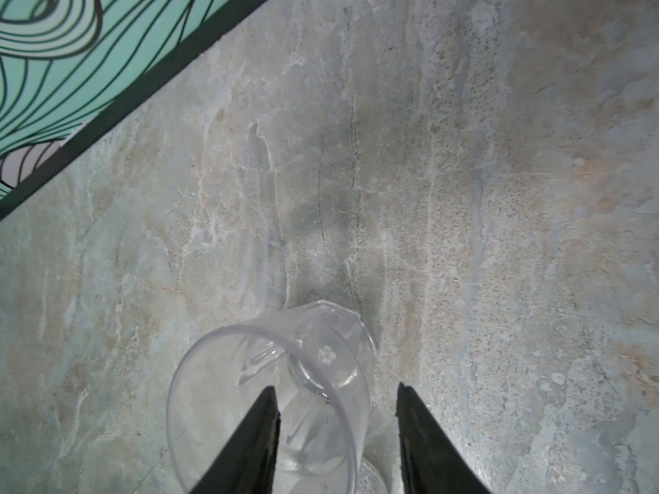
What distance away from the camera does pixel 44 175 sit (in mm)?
309

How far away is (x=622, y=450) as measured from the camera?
0.14 metres

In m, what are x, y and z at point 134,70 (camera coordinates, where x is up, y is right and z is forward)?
(0.158, -0.186, 0.265)

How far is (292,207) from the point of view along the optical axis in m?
0.20

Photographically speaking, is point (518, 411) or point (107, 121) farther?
point (107, 121)

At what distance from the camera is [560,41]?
0.496ft

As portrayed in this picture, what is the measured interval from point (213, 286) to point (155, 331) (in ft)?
0.24

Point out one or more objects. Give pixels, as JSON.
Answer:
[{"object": "clear tumbler", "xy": [314, 342]}]

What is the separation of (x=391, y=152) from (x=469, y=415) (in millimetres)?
159

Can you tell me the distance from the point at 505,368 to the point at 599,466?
0.203 feet

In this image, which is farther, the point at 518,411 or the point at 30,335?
the point at 30,335

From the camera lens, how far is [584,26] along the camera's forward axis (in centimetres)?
14.8

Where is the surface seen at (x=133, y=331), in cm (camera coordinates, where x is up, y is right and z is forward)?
(-7.2, -18.0, 25.5)

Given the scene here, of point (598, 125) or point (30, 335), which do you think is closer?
point (598, 125)

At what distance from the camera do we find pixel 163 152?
0.793 ft

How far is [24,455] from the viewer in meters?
0.31

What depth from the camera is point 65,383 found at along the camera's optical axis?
0.28 metres

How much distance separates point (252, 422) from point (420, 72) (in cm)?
19.5
